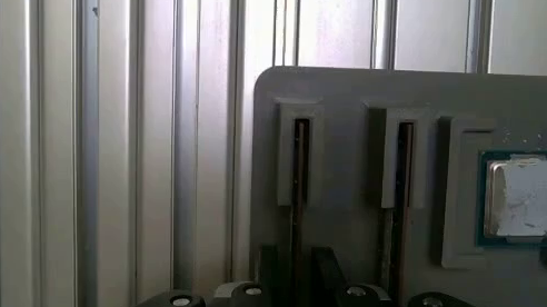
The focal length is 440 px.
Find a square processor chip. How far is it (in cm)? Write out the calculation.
Pixel: (525, 186)
Endpoints: (524, 245), (526, 151)
Size in pixels = √((526 − 524)² + (245 − 151)²) = 94 px
True size ≈ 3.6 cm
Depth = focal length × true size ÷ size in pixels = 440 × 3.6 ÷ 94 = 16.9 cm
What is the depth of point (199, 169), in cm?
17.8
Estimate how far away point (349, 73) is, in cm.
16.9
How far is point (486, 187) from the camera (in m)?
0.16
